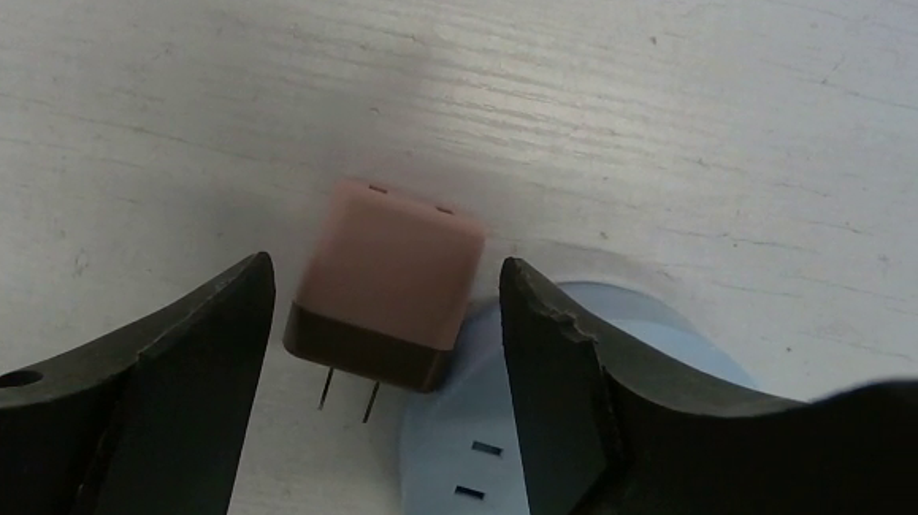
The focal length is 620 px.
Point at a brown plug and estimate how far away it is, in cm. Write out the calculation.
Pixel: (387, 281)
Edges: (358, 374), (413, 201)
Size in pixels = √((413 - 358)² + (374 - 201)²) = 182 px
Actual size ≈ 4.4 cm
Distance from the camera = focal length × actual size / size in pixels = 620 × 4.4 / 182 = 15.0 cm
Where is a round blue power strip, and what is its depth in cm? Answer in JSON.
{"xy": [447, 461], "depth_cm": 15.3}
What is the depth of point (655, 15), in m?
0.166
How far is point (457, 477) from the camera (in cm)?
15.4
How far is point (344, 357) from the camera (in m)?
0.150
